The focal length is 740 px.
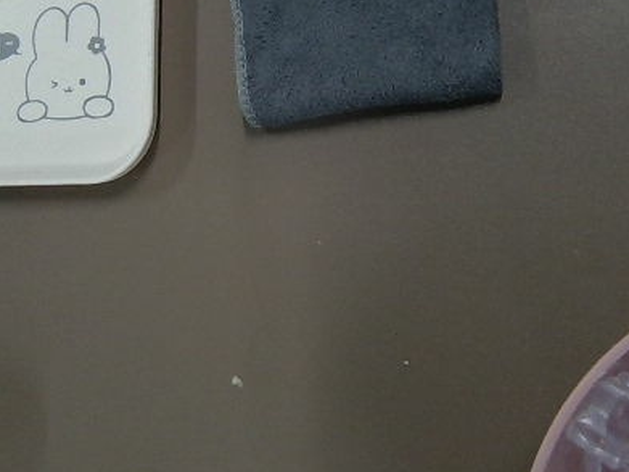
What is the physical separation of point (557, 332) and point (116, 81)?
9.86 inches

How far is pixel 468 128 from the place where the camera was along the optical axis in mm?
336

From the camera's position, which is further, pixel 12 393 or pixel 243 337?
pixel 12 393

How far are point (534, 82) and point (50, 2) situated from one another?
260 millimetres

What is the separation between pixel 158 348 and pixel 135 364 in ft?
0.05

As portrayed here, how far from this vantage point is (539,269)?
0.33m

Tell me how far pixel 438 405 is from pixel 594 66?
16.4 cm

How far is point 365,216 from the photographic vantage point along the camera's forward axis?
0.35 metres

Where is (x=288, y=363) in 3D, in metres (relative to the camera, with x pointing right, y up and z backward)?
(-0.012, -0.061, -0.358)

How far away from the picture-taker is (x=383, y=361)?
0.34 meters

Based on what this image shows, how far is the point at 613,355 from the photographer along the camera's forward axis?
0.23m

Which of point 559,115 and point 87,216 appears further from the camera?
point 87,216

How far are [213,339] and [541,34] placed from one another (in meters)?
0.21

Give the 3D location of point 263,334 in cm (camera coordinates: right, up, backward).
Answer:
(-2.5, -4.7, -36.3)

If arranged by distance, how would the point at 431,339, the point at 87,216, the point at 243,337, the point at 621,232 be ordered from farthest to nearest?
the point at 87,216
the point at 243,337
the point at 431,339
the point at 621,232

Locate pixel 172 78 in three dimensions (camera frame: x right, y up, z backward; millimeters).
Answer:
(-73, 81, -380)

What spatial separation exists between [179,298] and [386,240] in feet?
0.36

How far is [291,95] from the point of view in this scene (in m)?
0.35

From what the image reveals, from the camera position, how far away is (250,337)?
0.36 m

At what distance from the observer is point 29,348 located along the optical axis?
1.314 ft

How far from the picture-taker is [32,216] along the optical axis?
402mm

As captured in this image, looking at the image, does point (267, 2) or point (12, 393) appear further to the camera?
point (12, 393)

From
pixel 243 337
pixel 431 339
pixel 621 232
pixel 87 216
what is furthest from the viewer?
pixel 87 216
